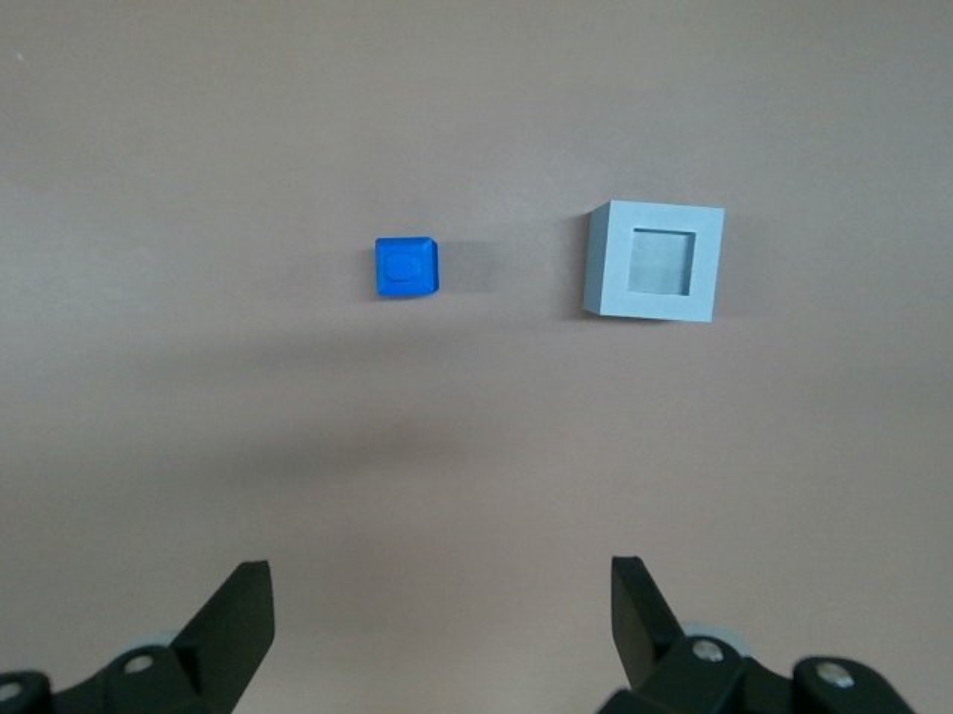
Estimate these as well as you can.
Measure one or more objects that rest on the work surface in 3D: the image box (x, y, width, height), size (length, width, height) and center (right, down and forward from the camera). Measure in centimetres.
light blue square block: [584, 201, 141, 120]; [9.8, 9.0, 8.0]; [14.3, -8.1, 49.2] cm

